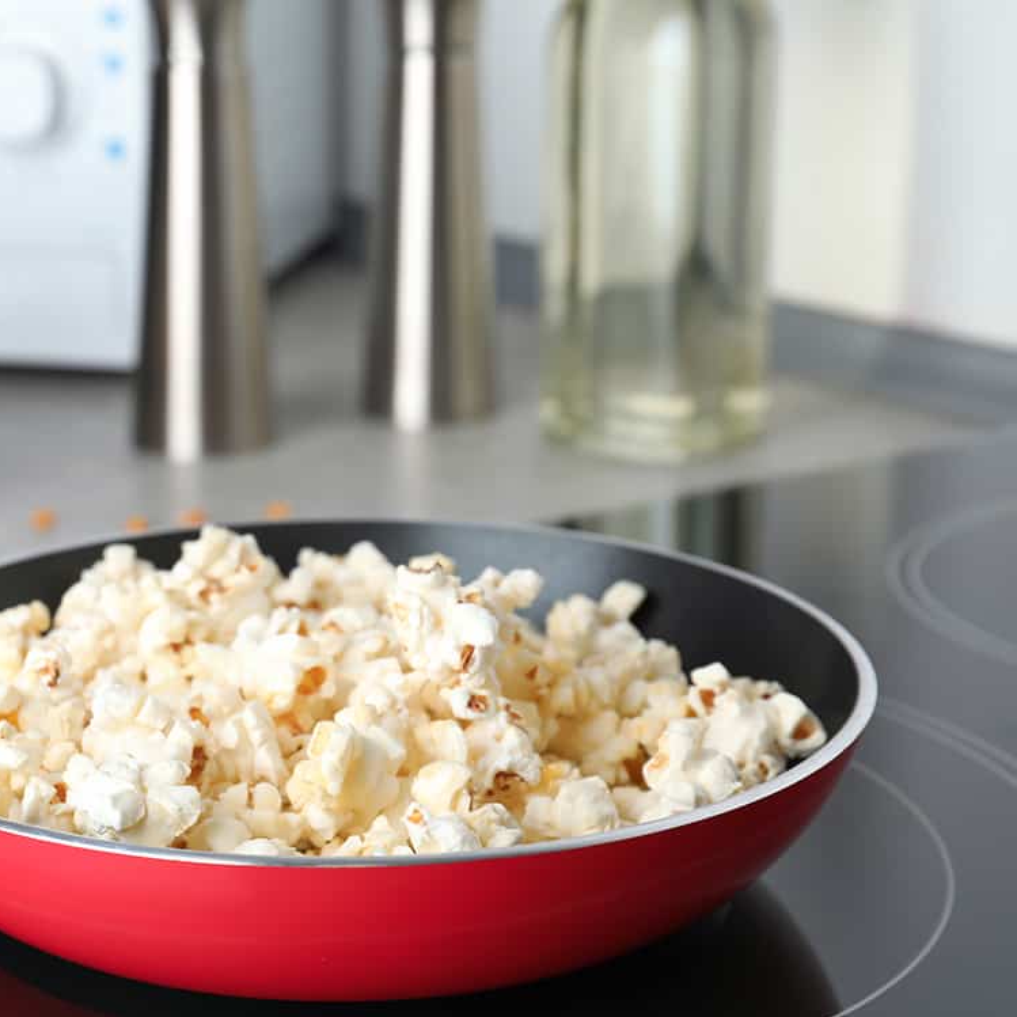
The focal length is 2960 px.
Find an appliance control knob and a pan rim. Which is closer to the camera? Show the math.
Appliance control knob: pixel (14, 95), depth ≈ 123.5 cm
Pan rim: pixel (433, 858), depth ≈ 62.0 cm
Compare the depths: 62.0 < 123.5
Closer to the camera: pan rim
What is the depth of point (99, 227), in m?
1.269
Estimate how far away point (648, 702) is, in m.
0.725
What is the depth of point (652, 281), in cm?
114.6
